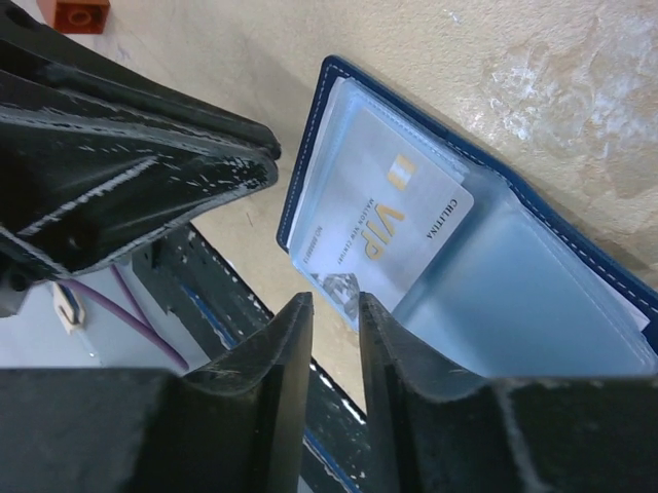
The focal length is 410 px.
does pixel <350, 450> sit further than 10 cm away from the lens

Yes.

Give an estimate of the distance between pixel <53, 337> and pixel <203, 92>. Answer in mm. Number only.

884

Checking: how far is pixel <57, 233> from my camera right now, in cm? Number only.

13.1

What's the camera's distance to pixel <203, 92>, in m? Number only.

0.225

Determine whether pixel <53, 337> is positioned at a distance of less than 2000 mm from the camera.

Yes.

